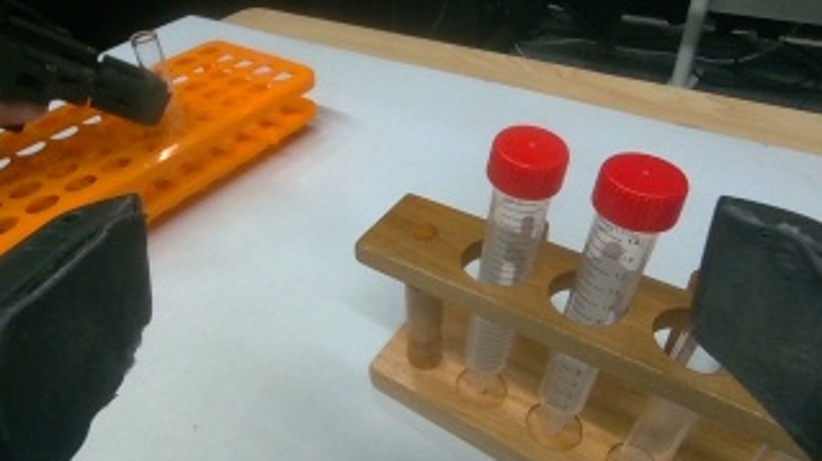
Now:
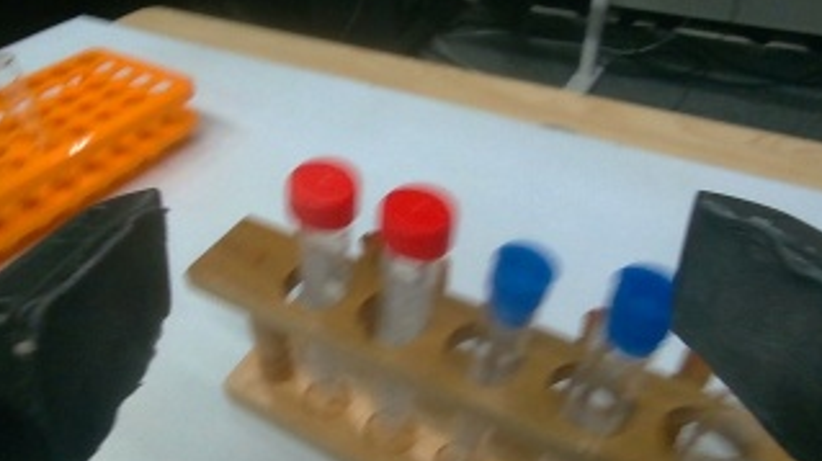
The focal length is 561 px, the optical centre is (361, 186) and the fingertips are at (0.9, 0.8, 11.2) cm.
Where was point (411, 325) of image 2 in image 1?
[614, 305]
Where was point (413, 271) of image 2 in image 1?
[628, 245]
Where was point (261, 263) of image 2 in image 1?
[433, 238]
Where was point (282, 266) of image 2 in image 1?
[458, 240]
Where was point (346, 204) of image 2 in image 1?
[554, 173]
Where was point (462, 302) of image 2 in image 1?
[668, 284]
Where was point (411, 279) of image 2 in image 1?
[622, 254]
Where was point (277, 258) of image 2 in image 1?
[451, 233]
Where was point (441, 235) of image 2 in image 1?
[673, 205]
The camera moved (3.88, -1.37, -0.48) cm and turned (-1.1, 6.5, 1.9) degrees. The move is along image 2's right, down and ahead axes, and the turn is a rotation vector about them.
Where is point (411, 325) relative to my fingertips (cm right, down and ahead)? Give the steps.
In image 1: (614, 305)
Lens distortion: small
Corrected for the turn = (614, 305) rotated by (1.1, -6.5, -1.9) degrees = (543, 282)
Disparity in x = 543 - 411 = 132 px
Pixels from centre = 543 - 361 = 182 px
Depth = (focal length · move right - pixels from centre · move ahead) / disparity = (561 · 3.88 - 182 · (-0.48)) / 132 = (2176.68 - (-87.36)) / 132 = 2264.04 / 132 = 17.2 cm
Right of the camera = (x - centre x) · depth / focal length = (411 - 361) · 17.2 / 561 = 1.5 cm
Down from the camera = (y - centre y) · depth / focal length = (325 - 186) · 17.2 / 561 = 4.3 cm
Offset = (right, down, depth) - fingertips = (1.5, 4.3, 17.2) - (0.9, 0.8, 11.2) = (0.6, 3.5, 6.0) cm
Between the fingers? no
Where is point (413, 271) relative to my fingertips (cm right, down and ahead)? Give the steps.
In image 1: (628, 245)
Lens distortion: small
Corrected for the turn = (628, 245) rotated by (1.1, -6.5, -1.9) degrees = (555, 224)
Disparity in x = 555 - 413 = 142 px
Pixels from centre = 555 - 361 = 194 px
Depth = (focal length · move right - pixels from centre · move ahead) / disparity = (561 · 3.88 - 194 · (-0.48)) / 142 = (2176.68 - (-93.12)) / 142 = 2269.8 / 142 = 16.0 cm
Right of the camera = (x - centre x) · depth / focal length = (413 - 361) · 16.0 / 561 = 1.5 cm
Down from the camera = (y - centre y) · depth / focal length = (271 - 186) · 16.0 / 561 = 2.4 cm
Offset = (right, down, depth) - fingertips = (1.5, 2.4, 16.0) - (0.9, 0.8, 11.2) = (0.6, 1.6, 4.8) cm
Between the fingers? no
